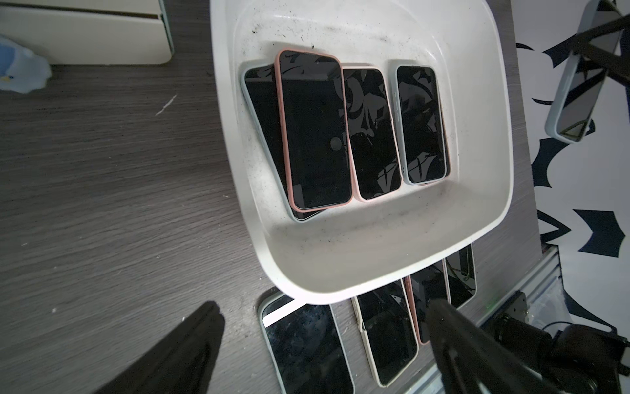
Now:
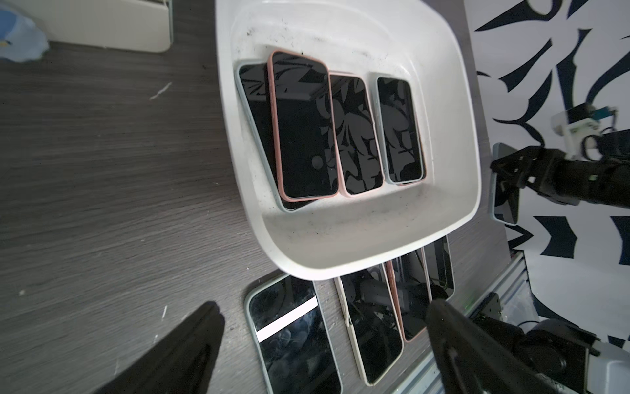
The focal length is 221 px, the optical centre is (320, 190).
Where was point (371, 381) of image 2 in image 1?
[384, 383]
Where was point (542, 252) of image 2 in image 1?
[581, 249]
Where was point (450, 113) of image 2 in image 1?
[480, 103]
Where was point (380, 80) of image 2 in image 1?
[400, 69]
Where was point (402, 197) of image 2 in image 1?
[422, 197]
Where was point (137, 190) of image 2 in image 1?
[149, 209]
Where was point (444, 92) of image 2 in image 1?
[475, 79]
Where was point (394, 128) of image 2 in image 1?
[416, 120]
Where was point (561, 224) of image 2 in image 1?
[606, 219]
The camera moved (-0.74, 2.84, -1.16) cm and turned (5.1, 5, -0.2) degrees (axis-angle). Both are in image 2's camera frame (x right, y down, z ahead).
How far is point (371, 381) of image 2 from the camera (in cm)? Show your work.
In image 1: (384, 383)
Lens distortion: small, but non-square pixels can throw off triangulation
Estimated depth ≈ 27.1 cm
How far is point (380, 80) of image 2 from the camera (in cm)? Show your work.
In image 1: (400, 69)
Lens distortion: small, but non-square pixels can throw off triangulation
Estimated depth ≈ 31.6 cm
